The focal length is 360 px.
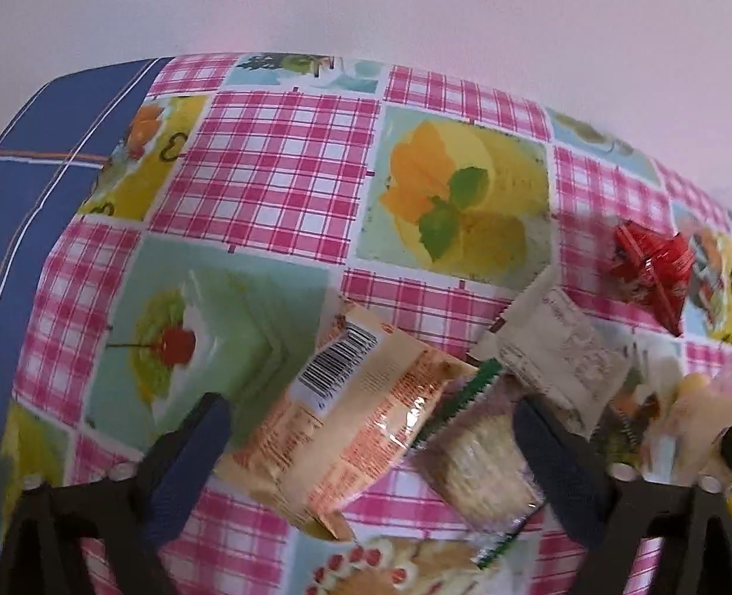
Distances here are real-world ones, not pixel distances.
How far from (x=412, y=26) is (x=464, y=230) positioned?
0.536 feet

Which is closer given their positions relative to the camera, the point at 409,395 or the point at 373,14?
the point at 409,395

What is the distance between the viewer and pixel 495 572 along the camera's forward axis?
5.11 inches

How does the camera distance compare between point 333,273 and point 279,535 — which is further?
point 333,273

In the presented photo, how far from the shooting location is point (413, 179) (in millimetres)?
204

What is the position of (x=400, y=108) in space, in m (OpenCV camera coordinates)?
(0.023, -0.128, 0.219)

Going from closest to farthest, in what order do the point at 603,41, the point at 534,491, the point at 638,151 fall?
the point at 534,491
the point at 603,41
the point at 638,151

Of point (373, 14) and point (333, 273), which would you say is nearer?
point (333, 273)

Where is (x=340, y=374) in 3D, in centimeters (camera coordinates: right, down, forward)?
(-0.9, 2.8, 12.7)

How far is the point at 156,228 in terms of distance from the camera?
0.185m

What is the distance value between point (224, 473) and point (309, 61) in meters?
0.280

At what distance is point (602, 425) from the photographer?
0.161 m

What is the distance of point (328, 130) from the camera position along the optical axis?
8.37 inches

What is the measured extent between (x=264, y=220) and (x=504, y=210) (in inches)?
5.55

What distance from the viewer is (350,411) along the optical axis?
123 millimetres

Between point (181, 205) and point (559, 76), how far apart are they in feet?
0.941

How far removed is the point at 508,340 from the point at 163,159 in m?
0.242

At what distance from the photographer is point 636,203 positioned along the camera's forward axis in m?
0.211

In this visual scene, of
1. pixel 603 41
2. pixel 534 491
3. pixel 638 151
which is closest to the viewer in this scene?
pixel 534 491

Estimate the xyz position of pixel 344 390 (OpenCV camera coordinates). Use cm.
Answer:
(-0.8, 3.3, 12.5)

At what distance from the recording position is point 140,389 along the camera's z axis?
0.150m

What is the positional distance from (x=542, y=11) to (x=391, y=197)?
0.183 metres

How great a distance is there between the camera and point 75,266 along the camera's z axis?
17.0 centimetres
